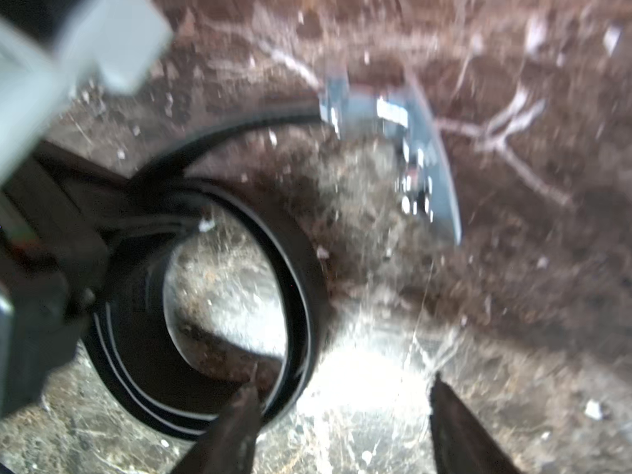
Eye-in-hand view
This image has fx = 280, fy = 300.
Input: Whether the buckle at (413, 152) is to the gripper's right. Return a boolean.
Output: true
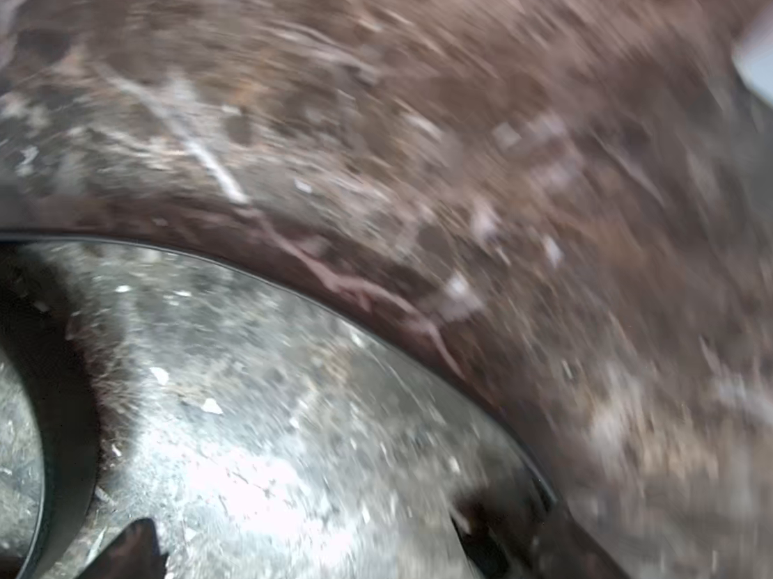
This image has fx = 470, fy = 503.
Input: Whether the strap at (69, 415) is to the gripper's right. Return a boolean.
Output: false
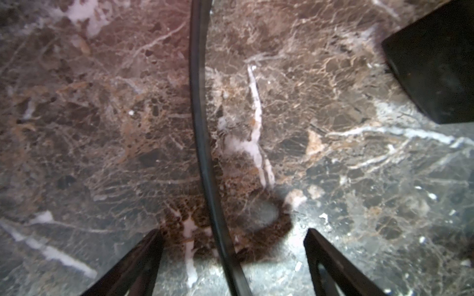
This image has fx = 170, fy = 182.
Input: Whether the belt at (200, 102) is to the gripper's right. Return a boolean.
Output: false
